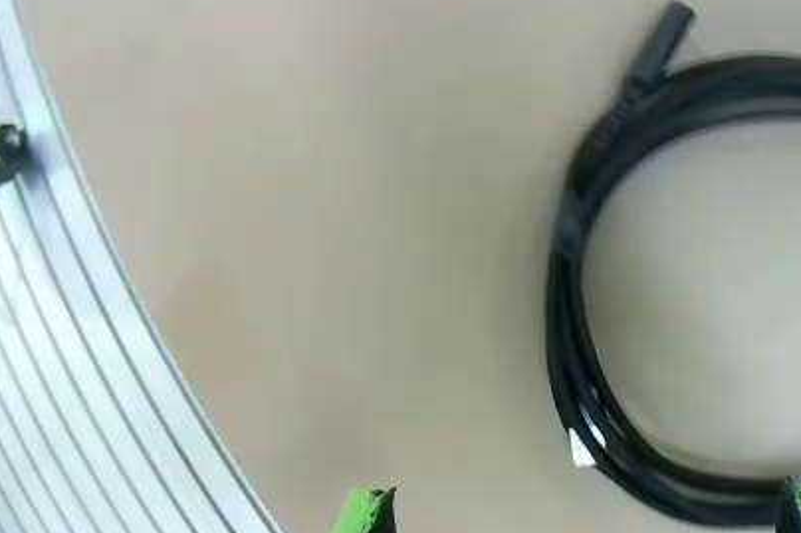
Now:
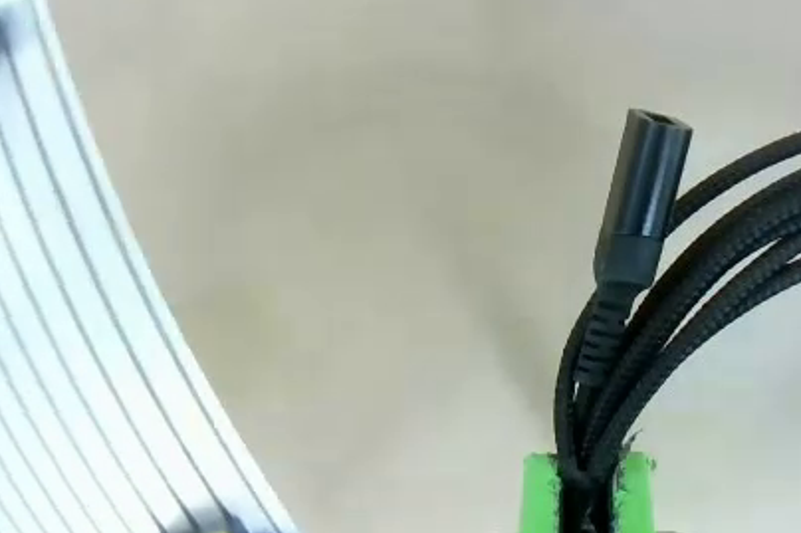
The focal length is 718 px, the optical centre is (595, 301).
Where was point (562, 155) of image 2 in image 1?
[450, 106]
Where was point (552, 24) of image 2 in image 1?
[424, 0]
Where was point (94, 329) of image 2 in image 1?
[132, 411]
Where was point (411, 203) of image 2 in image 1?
[331, 176]
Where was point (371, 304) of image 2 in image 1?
[310, 275]
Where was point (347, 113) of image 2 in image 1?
[273, 112]
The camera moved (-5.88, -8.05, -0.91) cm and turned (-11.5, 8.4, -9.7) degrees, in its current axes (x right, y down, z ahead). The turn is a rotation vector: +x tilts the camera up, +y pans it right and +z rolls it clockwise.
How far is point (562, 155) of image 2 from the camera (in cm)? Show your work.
Match in image 1: (450, 106)
Lens distortion: small
With the camera's turn undone = (450, 106) rotated by (11.5, -8.4, 9.7) degrees = (372, -106)
Shift in y = -106 - 155 = -261 px
Pixels from centre = -106 - 301 = -407 px
Depth = (focal length · move down - pixels from centre · move ahead) / shift = (718 · (-8.05) - (-407) · (-0.91)) / (-261) = (-5779.9 - 370.37) / (-261) = -6150.27 / (-261) = 23.6 cm
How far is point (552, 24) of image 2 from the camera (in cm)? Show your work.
Match in image 1: (424, 0)
Lens distortion: too large to triangulate
Estimated depth ≈ 21.5 cm
